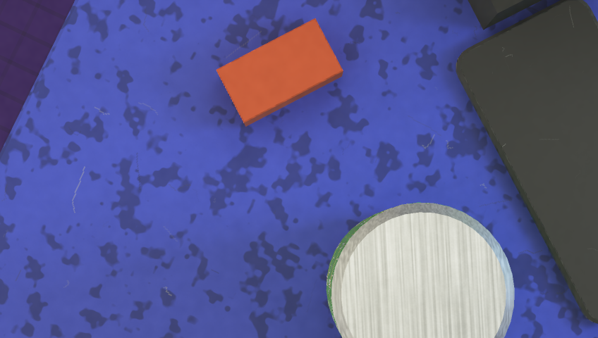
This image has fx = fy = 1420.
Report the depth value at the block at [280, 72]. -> 661 mm.
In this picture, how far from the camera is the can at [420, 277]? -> 569 mm.
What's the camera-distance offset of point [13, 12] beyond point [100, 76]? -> 916 mm.
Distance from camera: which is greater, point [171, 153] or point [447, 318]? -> Point [171, 153].
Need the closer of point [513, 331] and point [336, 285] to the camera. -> Point [336, 285].
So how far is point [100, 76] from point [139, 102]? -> 23 mm.
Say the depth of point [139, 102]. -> 683 mm.
